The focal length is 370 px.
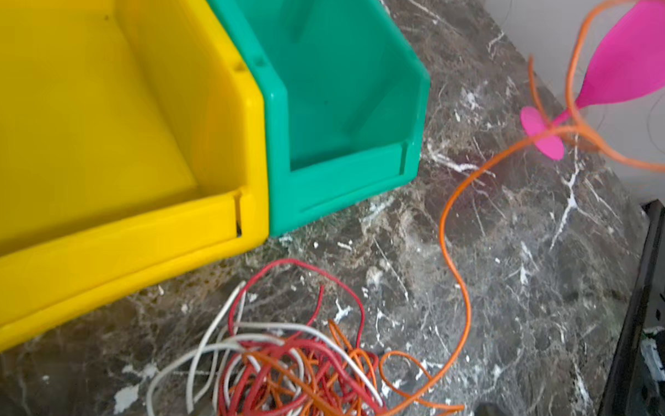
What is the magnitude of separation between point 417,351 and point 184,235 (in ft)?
0.512

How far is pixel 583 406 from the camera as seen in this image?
0.279 m

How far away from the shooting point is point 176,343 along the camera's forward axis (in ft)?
0.571

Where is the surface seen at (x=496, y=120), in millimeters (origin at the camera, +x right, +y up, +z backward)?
(188, 92, -417)

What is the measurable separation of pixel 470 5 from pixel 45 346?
23.45 inches

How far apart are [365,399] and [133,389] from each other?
0.331 ft

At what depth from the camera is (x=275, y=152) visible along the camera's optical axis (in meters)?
0.169

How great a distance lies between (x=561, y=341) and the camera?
300mm

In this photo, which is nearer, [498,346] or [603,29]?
[498,346]

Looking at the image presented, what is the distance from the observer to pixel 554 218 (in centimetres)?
38.4

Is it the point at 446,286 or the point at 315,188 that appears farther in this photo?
the point at 446,286

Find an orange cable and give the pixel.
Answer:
(450, 258)

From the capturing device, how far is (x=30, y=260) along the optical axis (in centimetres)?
12.4

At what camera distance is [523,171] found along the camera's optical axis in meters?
0.395

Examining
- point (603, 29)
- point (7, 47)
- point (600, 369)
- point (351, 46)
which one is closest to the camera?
point (7, 47)

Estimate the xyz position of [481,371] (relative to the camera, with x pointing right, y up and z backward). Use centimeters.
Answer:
(10.3, -10.5, -24.8)

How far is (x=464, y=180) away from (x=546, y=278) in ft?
0.369

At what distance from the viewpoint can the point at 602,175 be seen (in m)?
0.490
